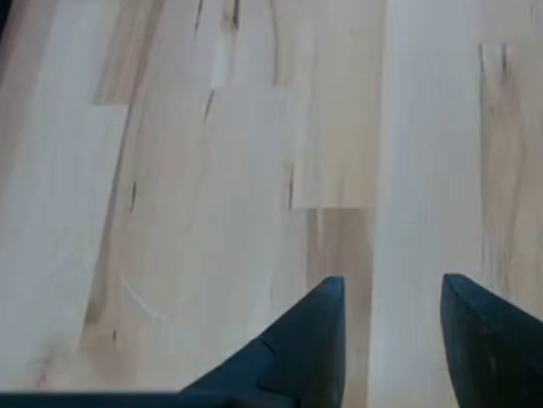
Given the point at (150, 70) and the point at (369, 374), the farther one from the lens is the point at (150, 70).
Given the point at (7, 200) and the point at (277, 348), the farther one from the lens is the point at (7, 200).
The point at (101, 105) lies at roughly 11 in from the camera.
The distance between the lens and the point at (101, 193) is 10 in.
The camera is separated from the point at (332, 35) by 10 in.
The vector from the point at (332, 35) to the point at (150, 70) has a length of 4 in.
